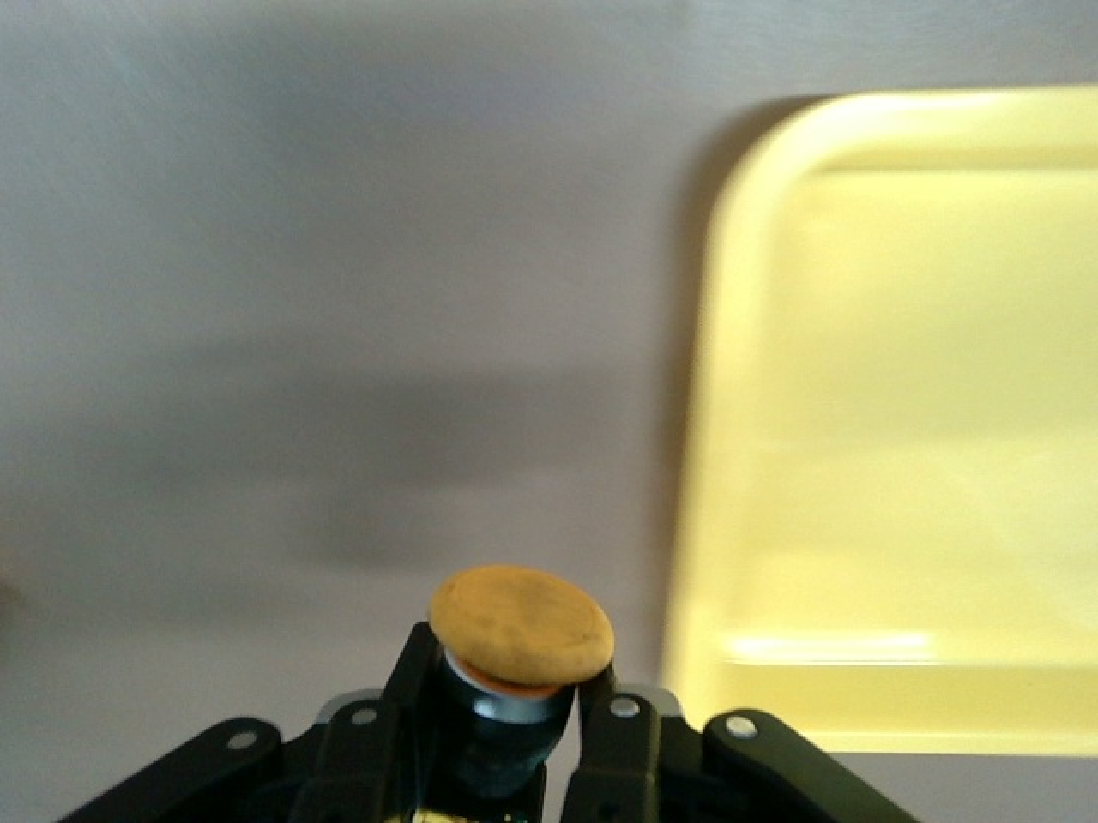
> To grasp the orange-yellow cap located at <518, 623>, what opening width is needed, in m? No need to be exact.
0.04 metres
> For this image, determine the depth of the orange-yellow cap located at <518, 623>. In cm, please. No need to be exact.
13 centimetres
